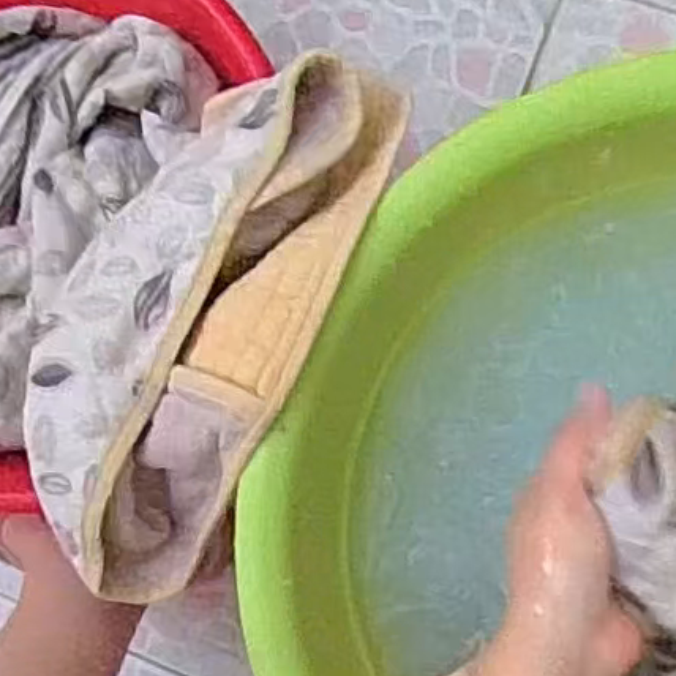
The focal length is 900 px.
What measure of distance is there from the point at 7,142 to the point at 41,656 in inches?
12.95

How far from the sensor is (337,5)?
0.728m

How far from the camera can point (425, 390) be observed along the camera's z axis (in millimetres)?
544

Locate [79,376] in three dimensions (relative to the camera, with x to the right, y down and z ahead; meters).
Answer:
(-0.141, 0.025, 0.520)

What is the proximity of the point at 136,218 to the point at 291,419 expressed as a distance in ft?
0.482

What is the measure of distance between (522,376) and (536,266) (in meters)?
0.066

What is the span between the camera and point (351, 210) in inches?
19.46

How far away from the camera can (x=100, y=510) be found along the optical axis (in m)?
0.517

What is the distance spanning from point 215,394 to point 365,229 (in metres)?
0.118

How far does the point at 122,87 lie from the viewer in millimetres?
577

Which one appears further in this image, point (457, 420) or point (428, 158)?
point (457, 420)

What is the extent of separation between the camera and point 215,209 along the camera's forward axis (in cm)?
50.3

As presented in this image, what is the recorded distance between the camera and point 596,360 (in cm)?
52.4

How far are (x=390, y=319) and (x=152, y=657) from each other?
0.340 metres

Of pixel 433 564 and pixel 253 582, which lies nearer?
pixel 253 582

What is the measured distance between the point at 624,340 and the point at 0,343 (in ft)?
1.271

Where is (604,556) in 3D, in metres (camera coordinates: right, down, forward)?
(0.113, 0.093, 0.363)

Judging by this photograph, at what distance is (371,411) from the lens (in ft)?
1.781

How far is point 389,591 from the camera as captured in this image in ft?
1.751

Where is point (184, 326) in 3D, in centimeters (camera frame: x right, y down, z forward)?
(-8.2, -0.3, 51.2)
